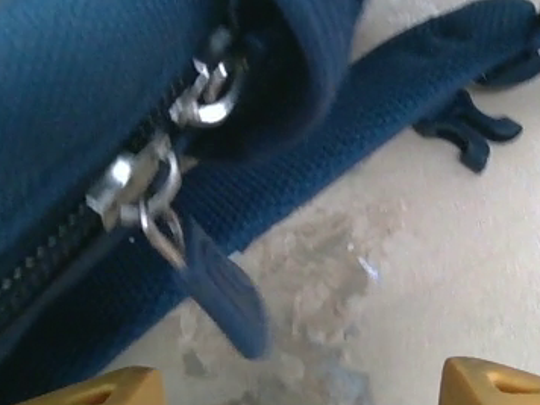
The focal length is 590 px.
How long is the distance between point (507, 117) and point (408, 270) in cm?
7.9

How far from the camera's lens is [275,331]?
211 mm

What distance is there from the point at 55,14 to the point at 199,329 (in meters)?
0.168

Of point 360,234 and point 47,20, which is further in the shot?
point 360,234

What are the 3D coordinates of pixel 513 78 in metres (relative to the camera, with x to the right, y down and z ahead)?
(0.098, -0.050, 0.232)

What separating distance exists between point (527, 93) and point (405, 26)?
2.91 inches

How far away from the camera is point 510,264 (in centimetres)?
20.8

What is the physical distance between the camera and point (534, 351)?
189 millimetres

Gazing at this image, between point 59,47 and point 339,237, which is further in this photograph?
point 339,237

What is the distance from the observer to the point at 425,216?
0.227 metres

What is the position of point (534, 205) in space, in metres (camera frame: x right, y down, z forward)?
(0.100, 0.001, 0.220)

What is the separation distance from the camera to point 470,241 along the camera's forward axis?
8.51 inches

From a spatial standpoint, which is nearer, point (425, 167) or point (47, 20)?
point (47, 20)

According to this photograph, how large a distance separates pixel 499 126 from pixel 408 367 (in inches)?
4.13

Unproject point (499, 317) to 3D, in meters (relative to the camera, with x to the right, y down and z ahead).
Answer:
(0.077, 0.039, 0.197)

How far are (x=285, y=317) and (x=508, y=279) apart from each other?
80 millimetres

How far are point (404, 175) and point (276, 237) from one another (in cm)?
5.8

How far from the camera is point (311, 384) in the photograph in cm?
19.8

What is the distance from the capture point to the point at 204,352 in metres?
0.213

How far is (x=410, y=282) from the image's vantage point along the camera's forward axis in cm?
21.2

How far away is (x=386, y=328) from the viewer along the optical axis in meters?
0.204
